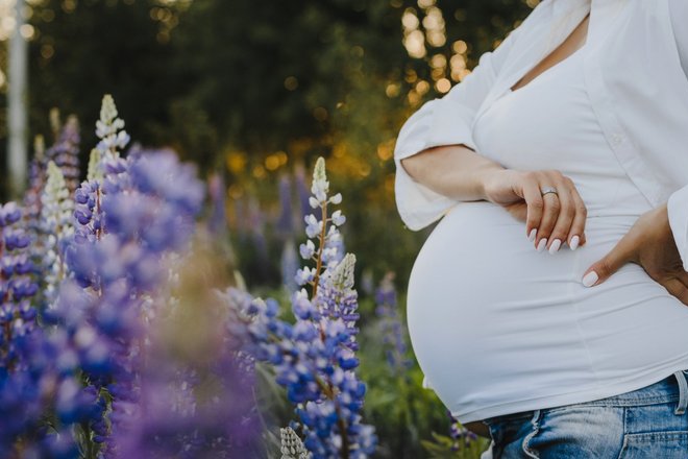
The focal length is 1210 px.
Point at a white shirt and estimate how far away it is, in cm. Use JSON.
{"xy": [535, 295], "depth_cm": 132.2}
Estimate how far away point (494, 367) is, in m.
1.330
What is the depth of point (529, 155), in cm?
140.4
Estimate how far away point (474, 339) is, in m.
1.351
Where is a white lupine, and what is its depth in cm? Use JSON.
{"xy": [55, 228], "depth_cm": 172.9}
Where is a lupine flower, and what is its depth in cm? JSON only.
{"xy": [124, 272], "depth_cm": 101.2}
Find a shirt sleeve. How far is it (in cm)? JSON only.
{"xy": [443, 133], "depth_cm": 155.7}
